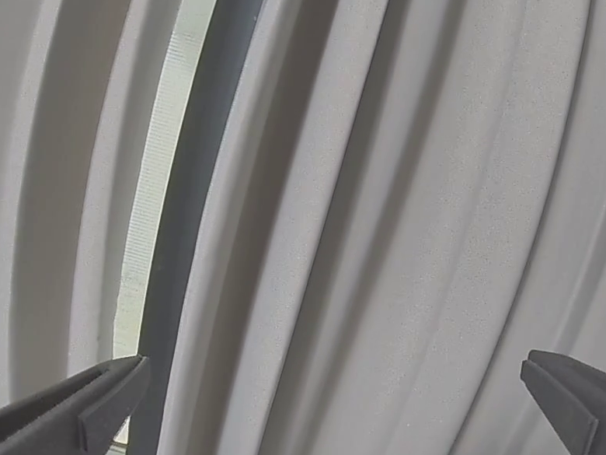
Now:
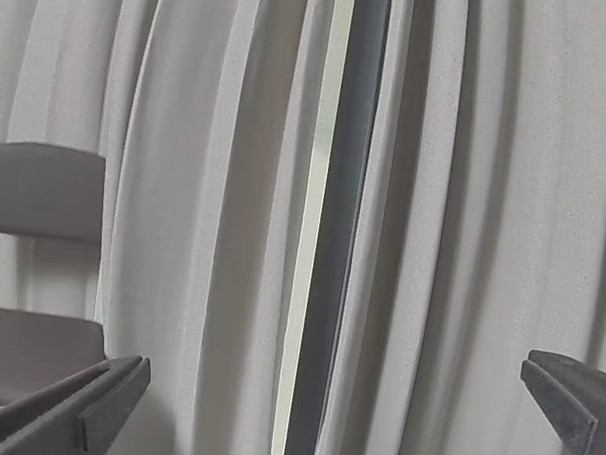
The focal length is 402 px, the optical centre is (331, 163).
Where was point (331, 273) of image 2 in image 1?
[187, 231]
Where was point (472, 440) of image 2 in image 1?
[349, 430]
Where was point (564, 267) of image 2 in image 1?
[478, 254]
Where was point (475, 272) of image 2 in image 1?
[370, 249]
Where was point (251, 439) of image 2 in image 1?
hidden
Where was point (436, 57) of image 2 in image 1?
out of view
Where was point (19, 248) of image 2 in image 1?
out of view
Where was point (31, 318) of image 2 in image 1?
out of view
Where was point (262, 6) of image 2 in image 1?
out of view
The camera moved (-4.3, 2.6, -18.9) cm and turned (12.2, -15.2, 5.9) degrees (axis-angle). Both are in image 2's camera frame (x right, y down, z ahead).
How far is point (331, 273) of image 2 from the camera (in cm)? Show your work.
Same point in image 1: (187, 231)
Lens distortion: too large to triangulate
Depth by eye ≈ 76.1 cm
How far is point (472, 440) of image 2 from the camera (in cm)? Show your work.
Same point in image 1: (349, 430)
Lens distortion: too large to triangulate
Depth by eye ≈ 65.4 cm
